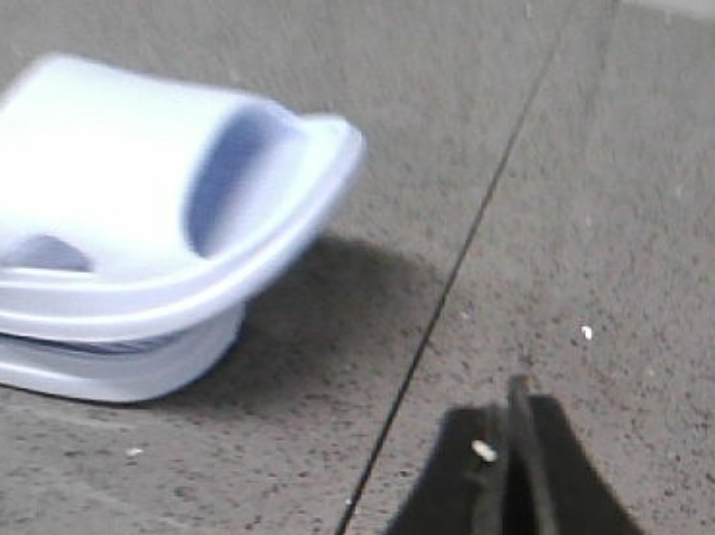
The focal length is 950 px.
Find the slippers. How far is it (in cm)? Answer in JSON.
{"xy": [109, 230], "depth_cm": 30.6}
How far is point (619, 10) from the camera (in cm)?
63.2
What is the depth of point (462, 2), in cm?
61.4
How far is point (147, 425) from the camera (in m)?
0.35
